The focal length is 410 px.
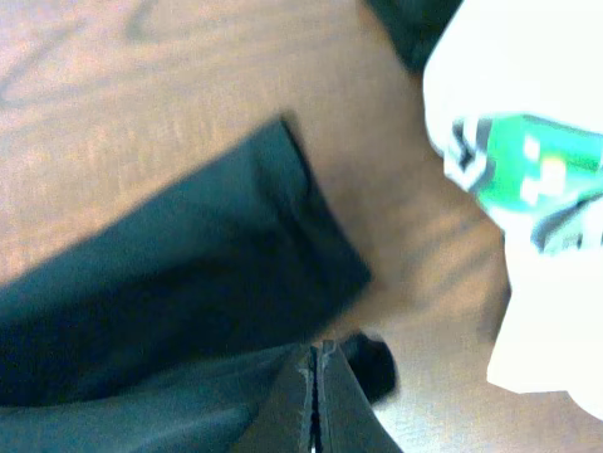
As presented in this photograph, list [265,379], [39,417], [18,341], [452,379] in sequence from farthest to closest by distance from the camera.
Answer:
[18,341] → [39,417] → [265,379] → [452,379]

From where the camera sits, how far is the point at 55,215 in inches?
12.21

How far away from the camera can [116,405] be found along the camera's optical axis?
0.266 meters

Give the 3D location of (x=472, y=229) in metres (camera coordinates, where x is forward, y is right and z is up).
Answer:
(0.235, 0.101, -0.002)

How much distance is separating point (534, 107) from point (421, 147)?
77 mm

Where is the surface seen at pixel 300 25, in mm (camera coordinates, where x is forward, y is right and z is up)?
(285, 0, 141)

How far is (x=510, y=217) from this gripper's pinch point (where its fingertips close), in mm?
149

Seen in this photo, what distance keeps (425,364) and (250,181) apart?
15.7cm

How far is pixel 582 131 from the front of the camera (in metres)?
0.175

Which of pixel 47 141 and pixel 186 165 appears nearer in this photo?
pixel 186 165

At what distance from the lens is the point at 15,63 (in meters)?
0.344

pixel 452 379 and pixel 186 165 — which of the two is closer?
pixel 452 379

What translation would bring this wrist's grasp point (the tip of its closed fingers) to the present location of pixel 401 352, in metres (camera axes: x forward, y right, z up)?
(0.140, 0.055, -0.039)

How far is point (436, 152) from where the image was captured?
0.813 ft

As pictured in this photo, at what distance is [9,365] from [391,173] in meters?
0.299

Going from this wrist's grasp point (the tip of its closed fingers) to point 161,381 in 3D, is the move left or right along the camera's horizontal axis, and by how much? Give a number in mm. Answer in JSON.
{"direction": "left", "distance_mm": 94}

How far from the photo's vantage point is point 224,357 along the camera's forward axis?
0.261 metres

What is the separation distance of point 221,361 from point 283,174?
12.7cm

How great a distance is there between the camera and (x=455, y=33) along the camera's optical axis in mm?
195

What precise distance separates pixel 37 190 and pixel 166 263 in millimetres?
128

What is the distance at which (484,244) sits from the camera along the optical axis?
0.233m

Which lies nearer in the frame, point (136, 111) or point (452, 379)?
point (452, 379)

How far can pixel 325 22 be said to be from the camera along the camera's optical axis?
0.280 m

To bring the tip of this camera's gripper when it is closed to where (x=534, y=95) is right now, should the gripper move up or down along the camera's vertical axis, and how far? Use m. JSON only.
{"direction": "up", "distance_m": 0.094}

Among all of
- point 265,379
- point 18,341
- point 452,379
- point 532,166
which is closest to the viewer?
point 532,166

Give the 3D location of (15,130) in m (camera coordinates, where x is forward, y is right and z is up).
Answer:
(0.333, -0.229, 0.077)

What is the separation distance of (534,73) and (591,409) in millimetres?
159
